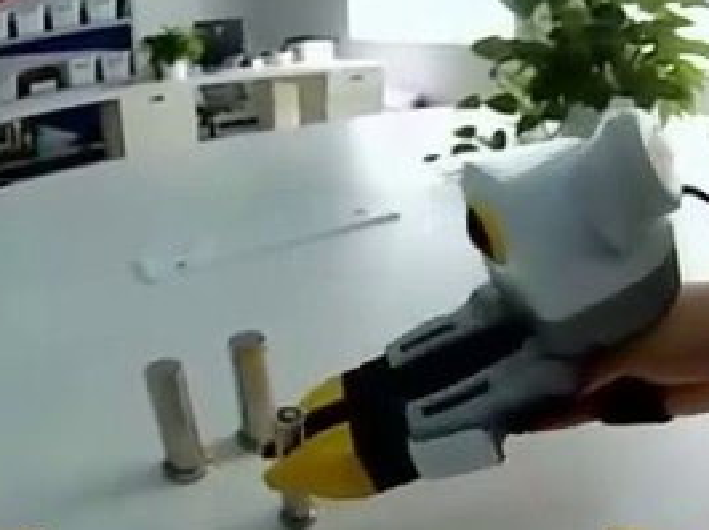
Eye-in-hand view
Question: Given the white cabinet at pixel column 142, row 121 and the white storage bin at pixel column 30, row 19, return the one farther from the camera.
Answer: the white storage bin

